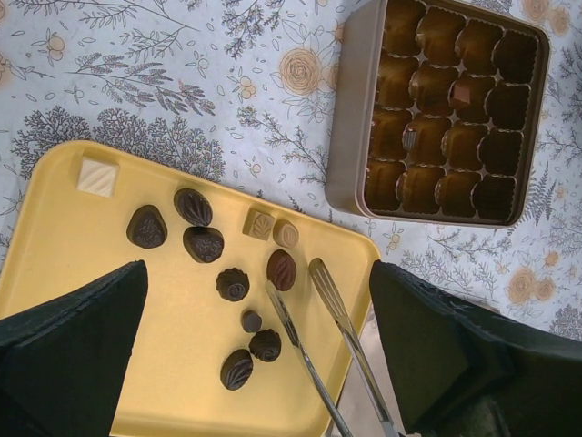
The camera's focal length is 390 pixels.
Were the brown compartment box at column 443, row 109 exchanged with an item placed at the very middle of the picture, in which direction, left or right, would the item be carried?

Right.

Moving the brown compartment box at column 443, row 109 away from the photo's centre by pushing: which side is the pusher on, right or left?

Left.

